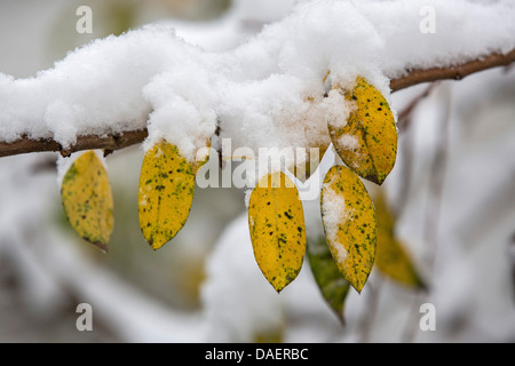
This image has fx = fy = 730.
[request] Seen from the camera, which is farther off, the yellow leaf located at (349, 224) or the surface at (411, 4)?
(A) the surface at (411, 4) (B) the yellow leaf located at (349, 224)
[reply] (A) the surface at (411, 4)
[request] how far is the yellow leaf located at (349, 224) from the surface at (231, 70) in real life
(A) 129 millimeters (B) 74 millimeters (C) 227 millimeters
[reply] (B) 74 millimeters
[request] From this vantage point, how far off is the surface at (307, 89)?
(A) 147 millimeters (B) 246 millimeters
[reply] (B) 246 millimeters
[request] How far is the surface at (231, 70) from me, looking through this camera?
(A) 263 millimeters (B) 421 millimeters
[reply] (A) 263 millimeters
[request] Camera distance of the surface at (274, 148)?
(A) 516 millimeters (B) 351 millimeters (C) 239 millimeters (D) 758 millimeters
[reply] (C) 239 millimeters
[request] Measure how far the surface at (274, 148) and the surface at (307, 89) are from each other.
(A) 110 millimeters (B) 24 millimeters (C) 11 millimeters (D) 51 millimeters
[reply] (B) 24 millimeters
